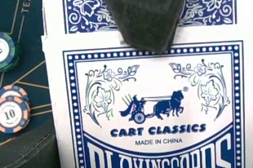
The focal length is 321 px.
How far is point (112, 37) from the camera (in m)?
0.100
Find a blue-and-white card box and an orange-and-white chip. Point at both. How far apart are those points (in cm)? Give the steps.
Blue-and-white card box: pixel (162, 154), depth: about 10.0 cm
Orange-and-white chip: pixel (11, 113), depth: about 34.2 cm
Gap in the image plane: about 16.5 cm
Depth gap = 34.2 - 10.0 = 24.2 cm
Distance = sqrt(gap in the image plane^2 + depth gap^2) = sqrt(16.5^2 + 24.2^2) = 29.3 cm
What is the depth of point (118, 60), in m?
0.099
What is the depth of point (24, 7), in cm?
36.4
